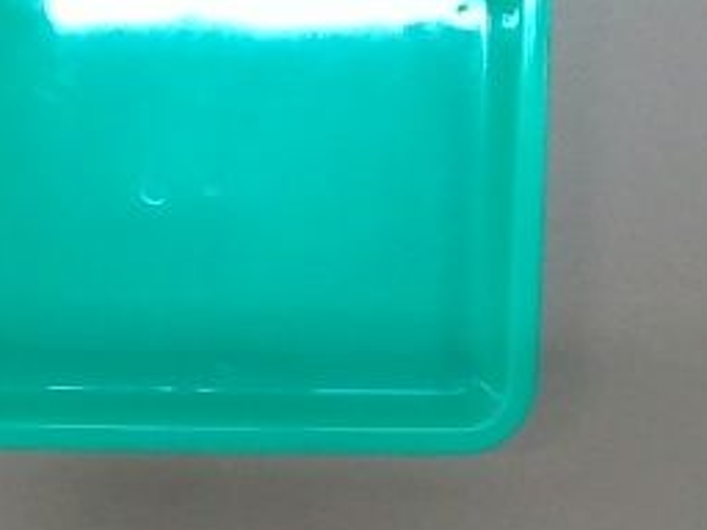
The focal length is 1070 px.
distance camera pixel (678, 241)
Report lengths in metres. 0.578 m
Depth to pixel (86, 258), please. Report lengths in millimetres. 554 mm
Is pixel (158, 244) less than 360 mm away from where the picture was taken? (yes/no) No
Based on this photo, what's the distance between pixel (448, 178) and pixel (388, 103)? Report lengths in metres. 0.050 m
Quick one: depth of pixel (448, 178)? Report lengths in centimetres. 56.3 cm
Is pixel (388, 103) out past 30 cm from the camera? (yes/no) Yes
